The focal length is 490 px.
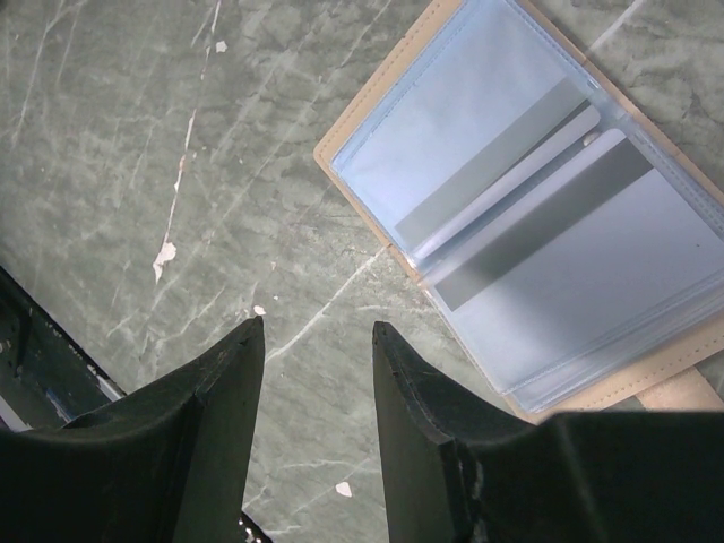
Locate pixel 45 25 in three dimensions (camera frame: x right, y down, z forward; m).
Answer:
(-0.224, -0.174, 0.331)

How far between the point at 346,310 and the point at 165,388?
156 mm

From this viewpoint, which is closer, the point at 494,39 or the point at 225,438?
the point at 225,438

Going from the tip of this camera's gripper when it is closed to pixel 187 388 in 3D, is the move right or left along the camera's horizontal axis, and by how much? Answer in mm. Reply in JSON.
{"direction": "left", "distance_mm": 18}

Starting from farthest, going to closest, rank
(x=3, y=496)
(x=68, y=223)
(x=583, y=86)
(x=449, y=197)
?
(x=68, y=223) > (x=449, y=197) > (x=583, y=86) > (x=3, y=496)

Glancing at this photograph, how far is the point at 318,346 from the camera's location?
0.255 m

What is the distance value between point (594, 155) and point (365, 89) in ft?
0.317

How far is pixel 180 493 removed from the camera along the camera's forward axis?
0.068m

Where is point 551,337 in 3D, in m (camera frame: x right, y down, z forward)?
(0.069, 0.024, 0.184)

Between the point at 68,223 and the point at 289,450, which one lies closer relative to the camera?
the point at 289,450

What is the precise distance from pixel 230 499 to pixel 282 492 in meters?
0.206

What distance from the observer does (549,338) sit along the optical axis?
185 mm

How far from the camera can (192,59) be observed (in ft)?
0.873

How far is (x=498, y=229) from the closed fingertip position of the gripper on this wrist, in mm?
83

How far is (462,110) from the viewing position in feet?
0.619

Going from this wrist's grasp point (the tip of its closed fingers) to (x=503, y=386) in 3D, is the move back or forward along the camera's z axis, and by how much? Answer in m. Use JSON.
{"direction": "forward", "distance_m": 0.048}

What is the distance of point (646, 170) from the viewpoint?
6.27 inches

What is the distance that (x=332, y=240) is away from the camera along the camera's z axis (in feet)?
0.787

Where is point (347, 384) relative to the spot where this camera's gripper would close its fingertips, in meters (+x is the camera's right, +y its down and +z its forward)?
(0.007, 0.039, 0.101)

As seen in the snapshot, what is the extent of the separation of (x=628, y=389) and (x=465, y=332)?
0.061m

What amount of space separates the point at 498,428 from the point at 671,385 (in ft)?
0.460

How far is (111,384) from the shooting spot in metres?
0.368

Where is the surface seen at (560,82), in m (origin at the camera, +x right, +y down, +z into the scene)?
(0.068, -0.065, 0.171)

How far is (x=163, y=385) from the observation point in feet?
0.300

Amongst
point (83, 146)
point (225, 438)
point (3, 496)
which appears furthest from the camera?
point (83, 146)

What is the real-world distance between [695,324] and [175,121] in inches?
10.57
